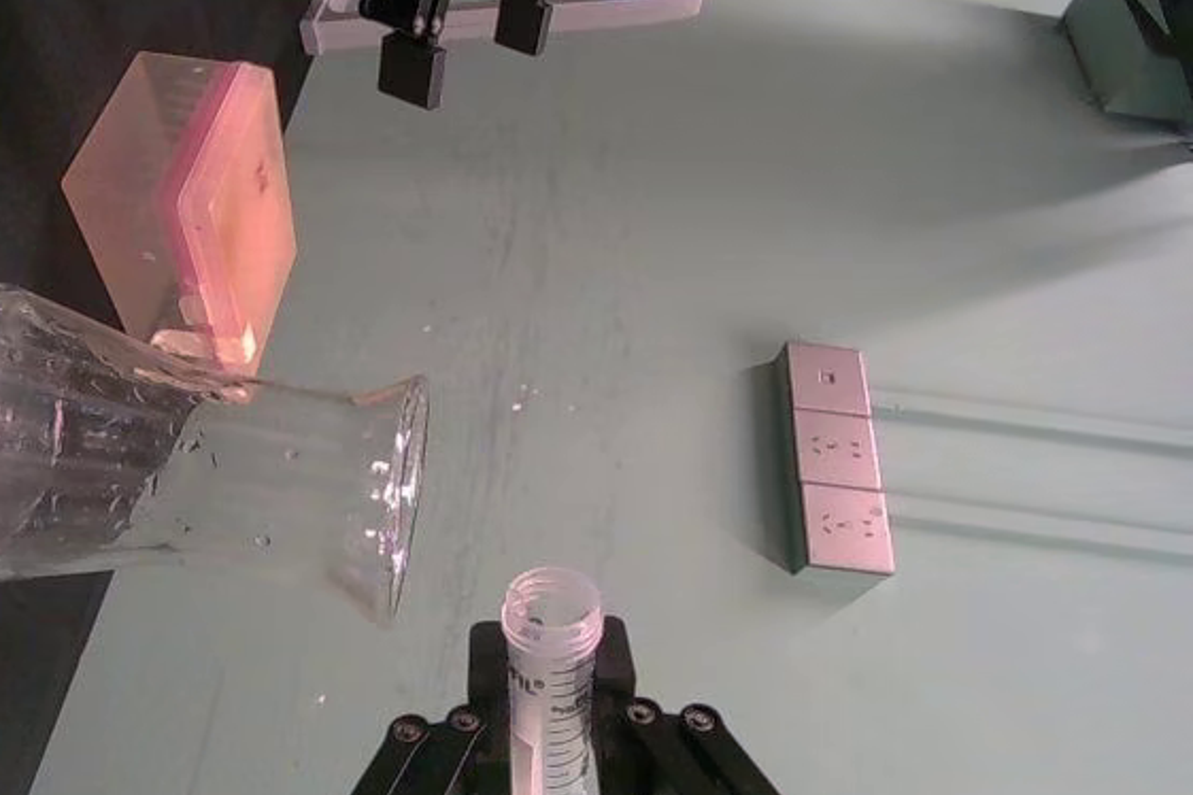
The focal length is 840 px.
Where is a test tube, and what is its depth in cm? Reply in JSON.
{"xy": [551, 606], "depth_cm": 14.8}
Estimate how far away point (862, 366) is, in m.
0.902
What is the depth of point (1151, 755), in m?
0.743
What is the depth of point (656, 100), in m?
1.146
